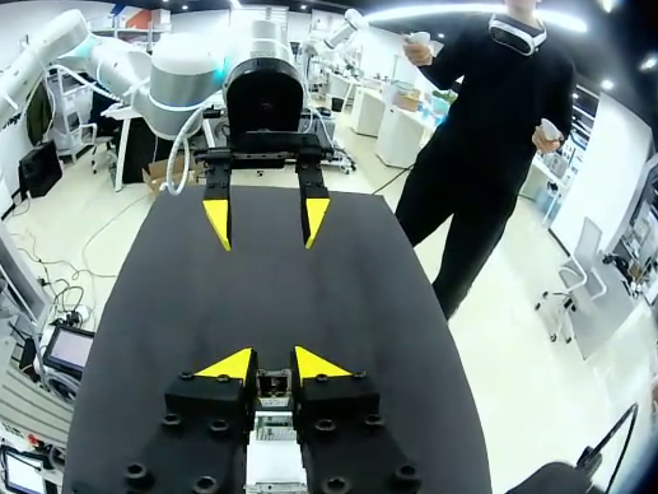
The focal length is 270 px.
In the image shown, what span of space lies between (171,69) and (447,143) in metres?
0.85

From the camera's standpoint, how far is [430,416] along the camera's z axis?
35.1 cm

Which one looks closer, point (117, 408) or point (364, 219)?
point (117, 408)

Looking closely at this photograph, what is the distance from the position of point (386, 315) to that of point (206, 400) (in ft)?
1.49

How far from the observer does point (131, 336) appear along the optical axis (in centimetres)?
34.6

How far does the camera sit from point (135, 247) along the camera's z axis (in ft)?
1.60

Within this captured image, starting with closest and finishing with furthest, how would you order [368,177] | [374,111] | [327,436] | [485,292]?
[327,436], [485,292], [368,177], [374,111]

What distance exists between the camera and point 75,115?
6.221ft

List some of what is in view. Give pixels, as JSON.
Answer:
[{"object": "optical module", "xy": [274, 387]}]

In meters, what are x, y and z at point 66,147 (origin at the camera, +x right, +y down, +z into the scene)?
(-3.271, -1.370, 2.026)

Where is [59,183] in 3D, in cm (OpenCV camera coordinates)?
(-291.9, -75.6, 177.9)

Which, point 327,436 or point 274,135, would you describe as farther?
point 274,135

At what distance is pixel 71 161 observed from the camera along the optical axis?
2152 millimetres

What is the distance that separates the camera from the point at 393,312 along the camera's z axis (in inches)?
19.72

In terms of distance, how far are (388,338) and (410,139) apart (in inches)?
116.51

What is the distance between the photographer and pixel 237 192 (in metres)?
0.70

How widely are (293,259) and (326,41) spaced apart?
199.1 centimetres

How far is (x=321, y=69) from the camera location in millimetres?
4744
